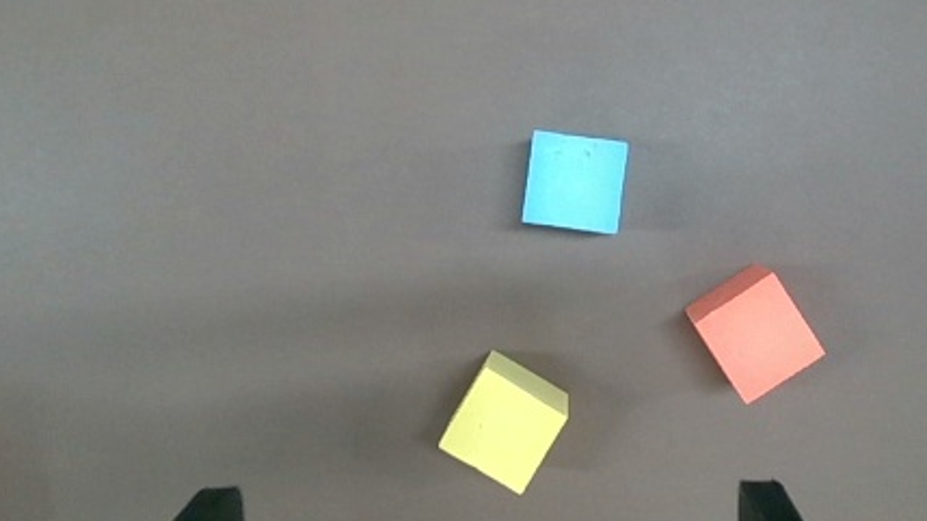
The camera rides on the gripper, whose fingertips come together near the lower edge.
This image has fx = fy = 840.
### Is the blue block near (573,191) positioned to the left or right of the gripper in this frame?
right

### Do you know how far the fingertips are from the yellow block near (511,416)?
377 millimetres

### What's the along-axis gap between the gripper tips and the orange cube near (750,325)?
366 millimetres

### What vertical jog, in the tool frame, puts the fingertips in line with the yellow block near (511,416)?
down 123 millimetres

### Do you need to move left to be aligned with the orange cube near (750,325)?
no

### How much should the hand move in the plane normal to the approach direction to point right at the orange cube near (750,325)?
right 144 millimetres, down 68 millimetres

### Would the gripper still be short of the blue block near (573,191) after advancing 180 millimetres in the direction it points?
yes

